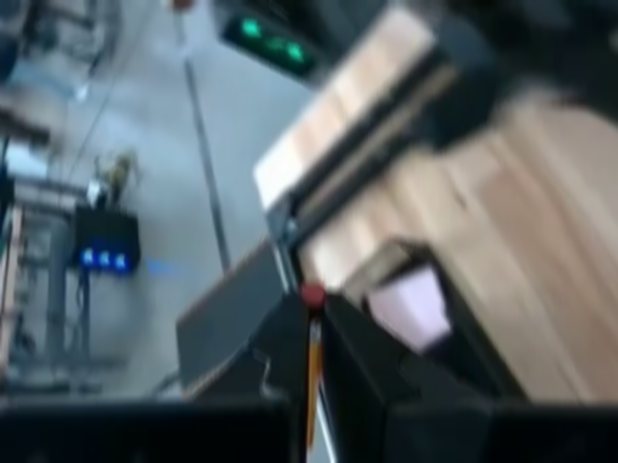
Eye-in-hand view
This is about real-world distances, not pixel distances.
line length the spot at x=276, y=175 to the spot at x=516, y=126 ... 0.35 m
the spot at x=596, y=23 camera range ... 0.36 m
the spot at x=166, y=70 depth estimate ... 3.39 m
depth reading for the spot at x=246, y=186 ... 2.24 m
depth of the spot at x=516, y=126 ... 0.41 m
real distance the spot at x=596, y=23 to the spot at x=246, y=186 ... 1.96 m
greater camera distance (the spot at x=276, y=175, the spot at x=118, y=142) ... The spot at x=118, y=142
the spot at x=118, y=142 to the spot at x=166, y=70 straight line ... 0.91 m
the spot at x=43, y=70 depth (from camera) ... 4.38 m
